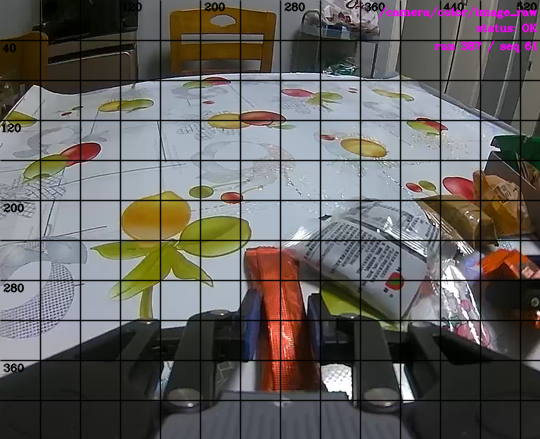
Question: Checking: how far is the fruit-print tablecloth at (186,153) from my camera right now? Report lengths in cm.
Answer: 32.4 cm.

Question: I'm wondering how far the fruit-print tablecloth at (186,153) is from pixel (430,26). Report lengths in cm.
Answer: 267.1 cm.

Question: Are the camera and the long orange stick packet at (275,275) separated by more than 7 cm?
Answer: Yes.

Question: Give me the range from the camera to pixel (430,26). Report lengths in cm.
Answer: 210.2 cm.

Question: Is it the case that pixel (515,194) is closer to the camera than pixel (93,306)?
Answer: No.

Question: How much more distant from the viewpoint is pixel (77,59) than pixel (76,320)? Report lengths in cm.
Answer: 68.0 cm.

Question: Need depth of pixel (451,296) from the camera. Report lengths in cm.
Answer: 18.4 cm.

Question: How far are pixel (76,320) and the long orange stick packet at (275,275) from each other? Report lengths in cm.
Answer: 11.3 cm.

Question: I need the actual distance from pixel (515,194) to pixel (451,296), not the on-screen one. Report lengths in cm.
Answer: 11.5 cm.

